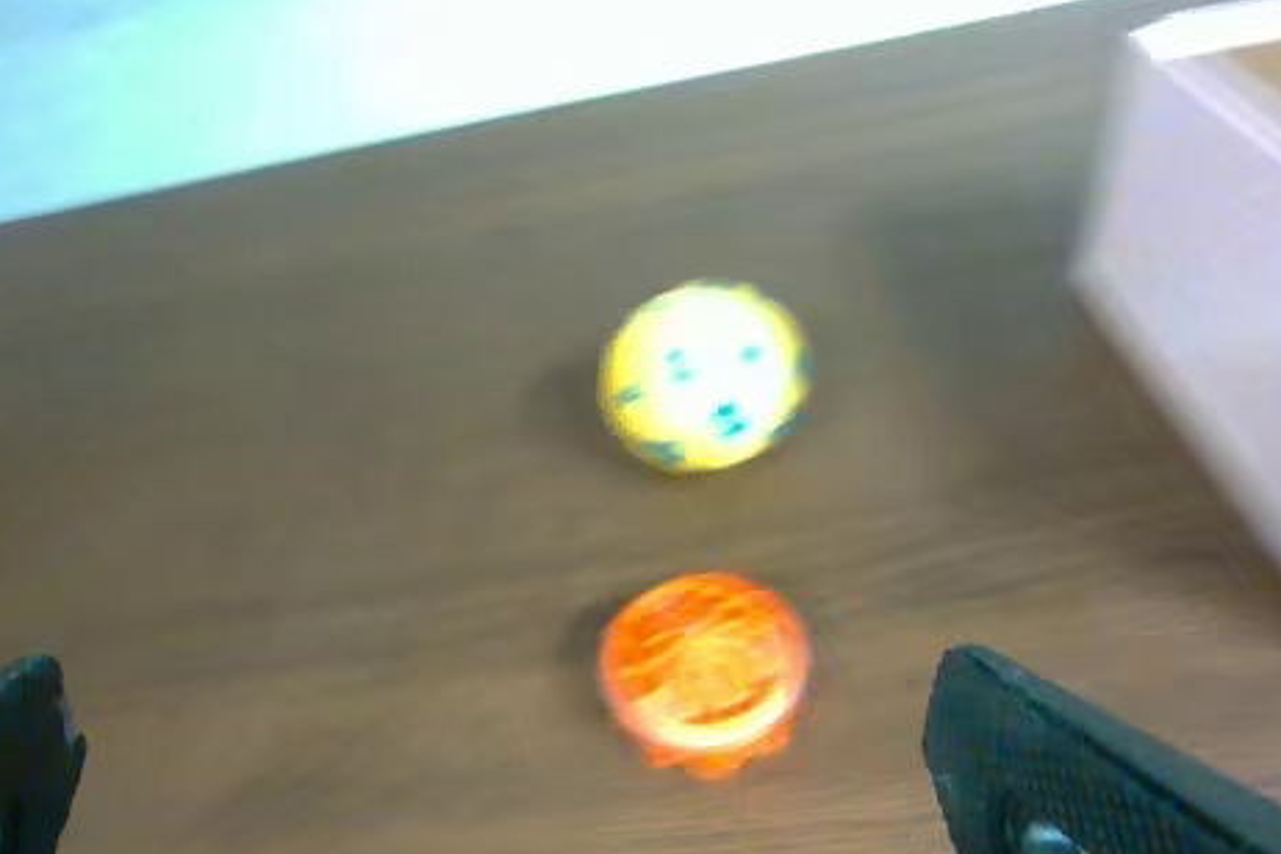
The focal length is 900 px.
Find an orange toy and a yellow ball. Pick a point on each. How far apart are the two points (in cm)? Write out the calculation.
Orange toy: at (708, 644), depth ≈ 24.5 cm
Yellow ball: at (708, 370), depth ≈ 29.0 cm
Difference across the image ≈ 7.6 cm
Depth difference = 29.0 - 24.5 = 4.5 cm
Distance = sqrt(difference across the image^2 + depth difference^2) = sqrt(7.6^2 + 4.5^2) = 8.8 cm
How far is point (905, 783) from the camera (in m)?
0.23
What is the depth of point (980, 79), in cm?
50.8
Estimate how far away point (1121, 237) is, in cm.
33.4
